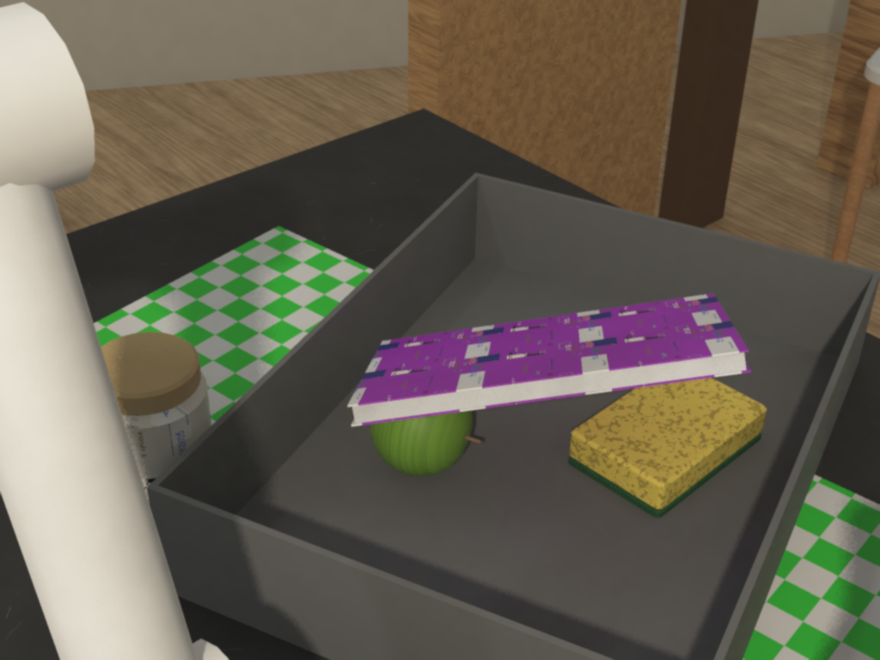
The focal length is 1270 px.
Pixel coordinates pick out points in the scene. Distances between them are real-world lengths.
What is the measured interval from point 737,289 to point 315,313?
0.999 ft

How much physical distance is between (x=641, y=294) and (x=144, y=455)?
41.2 centimetres

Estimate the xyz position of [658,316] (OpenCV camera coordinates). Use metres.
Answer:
(0.128, -0.008, 0.743)

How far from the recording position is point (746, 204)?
8.417ft

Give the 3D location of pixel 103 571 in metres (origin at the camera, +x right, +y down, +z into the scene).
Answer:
(-0.118, 0.085, 0.444)

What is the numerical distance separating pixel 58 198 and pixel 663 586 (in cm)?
208.3

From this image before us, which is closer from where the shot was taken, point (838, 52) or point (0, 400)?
point (0, 400)

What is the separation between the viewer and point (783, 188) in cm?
262.6

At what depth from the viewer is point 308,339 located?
77.0 centimetres

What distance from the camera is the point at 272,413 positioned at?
75.4cm

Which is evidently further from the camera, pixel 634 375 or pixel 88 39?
pixel 88 39

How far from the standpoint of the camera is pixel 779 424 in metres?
0.825

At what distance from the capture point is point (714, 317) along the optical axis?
0.718 m

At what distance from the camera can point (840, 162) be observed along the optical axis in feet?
8.701

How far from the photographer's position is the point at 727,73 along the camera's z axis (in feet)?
7.538

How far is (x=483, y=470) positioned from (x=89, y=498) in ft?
1.240

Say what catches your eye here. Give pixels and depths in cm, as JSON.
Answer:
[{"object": "sponge", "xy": [666, 441], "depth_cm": 76.7}]

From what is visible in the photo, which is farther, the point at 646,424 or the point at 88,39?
the point at 88,39
